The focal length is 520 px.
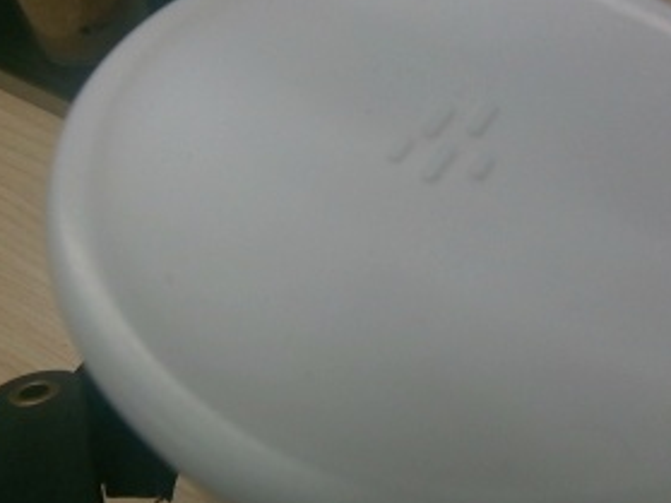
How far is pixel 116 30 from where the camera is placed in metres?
0.223

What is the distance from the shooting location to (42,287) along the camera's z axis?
0.170m

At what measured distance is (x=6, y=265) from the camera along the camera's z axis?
175 millimetres

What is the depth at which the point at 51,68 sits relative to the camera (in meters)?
0.225

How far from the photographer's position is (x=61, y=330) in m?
0.160

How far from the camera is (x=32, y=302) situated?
0.166 metres

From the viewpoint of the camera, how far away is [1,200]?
7.60 inches

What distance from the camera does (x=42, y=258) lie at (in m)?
0.177

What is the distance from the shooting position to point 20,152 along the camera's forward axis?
0.688ft
